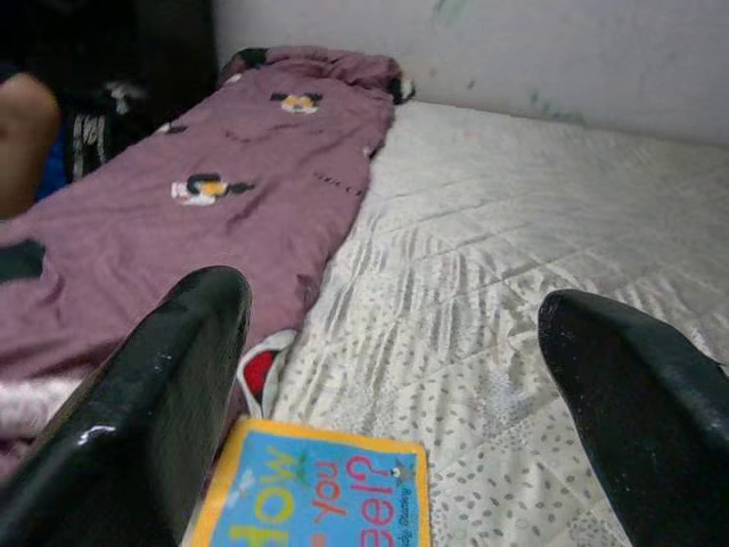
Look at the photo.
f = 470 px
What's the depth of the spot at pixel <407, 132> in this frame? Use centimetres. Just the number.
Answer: 115.6
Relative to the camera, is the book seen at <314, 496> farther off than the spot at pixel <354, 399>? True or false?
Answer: False
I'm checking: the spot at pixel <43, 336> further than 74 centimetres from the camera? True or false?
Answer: False
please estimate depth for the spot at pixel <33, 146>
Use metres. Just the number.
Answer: 1.004
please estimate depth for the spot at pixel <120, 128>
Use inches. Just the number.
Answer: 48.7
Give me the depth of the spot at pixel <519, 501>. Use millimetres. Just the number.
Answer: 415
